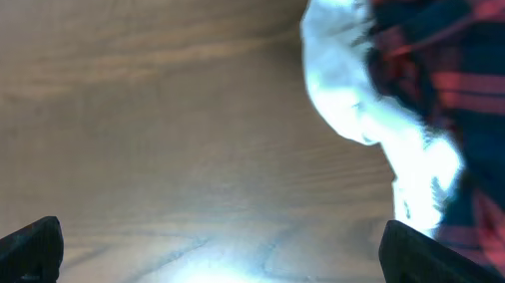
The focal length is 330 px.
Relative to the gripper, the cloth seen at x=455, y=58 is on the right.
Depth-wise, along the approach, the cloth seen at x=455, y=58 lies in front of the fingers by 17cm.
